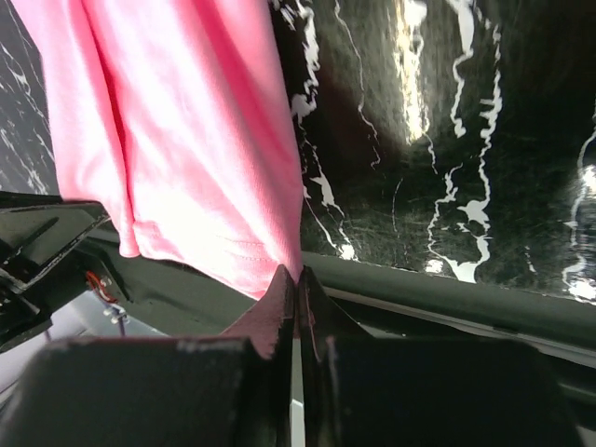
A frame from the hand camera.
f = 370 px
the spot at pixel [52, 250] depth value: 11.0 inches
the spot at pixel [440, 161] depth value: 5.1 inches
Distance (the spot at pixel [0, 158], the spot at pixel [581, 361]): 24.0 inches
distance from the spot at pixel [52, 250] to the spot at pixel [440, 161]: 11.4 inches
measured depth of the spot at pixel [436, 32]: 4.3 inches
the spot at pixel [277, 330] camera depth: 3.3 inches
z offset the spot at pixel [581, 361] from the spot at pixel [497, 148]: 1.2 inches
the spot at pixel [0, 158] depth value: 18.2 inches
